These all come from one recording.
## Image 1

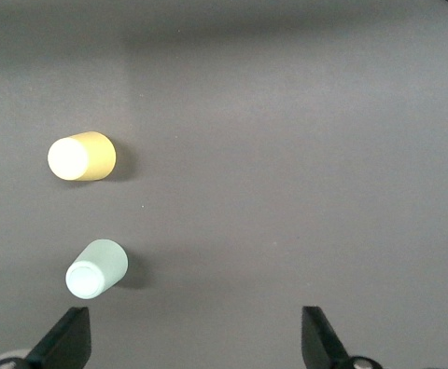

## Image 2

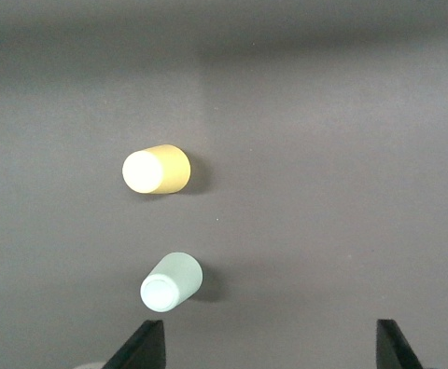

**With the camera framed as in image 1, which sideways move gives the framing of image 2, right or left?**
left

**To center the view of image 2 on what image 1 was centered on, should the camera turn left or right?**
right

